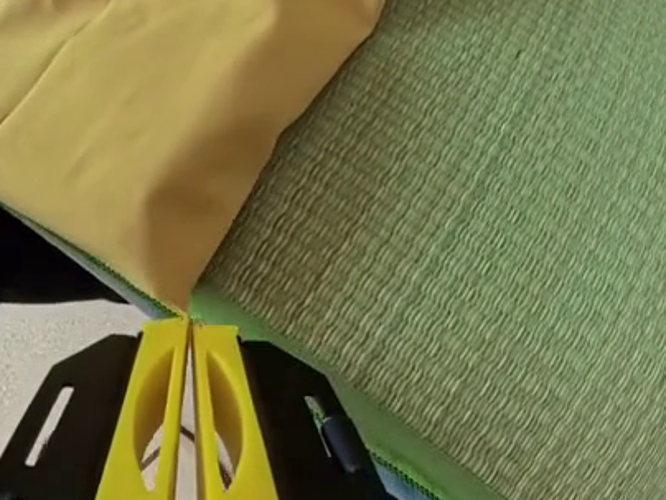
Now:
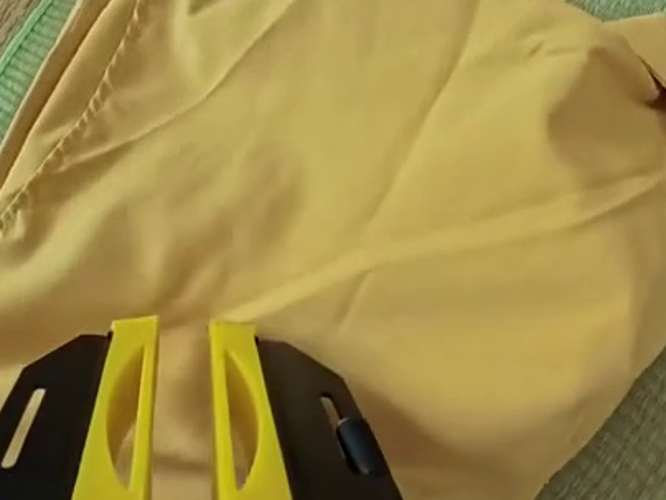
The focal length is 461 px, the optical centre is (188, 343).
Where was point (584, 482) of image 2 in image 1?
out of view
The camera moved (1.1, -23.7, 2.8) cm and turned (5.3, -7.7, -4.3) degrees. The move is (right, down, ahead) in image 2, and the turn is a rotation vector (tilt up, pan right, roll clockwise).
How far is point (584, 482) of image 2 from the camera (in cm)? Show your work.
Match in image 1: out of view, so can't triangulate
Estimated depth ≈ 15.9 cm
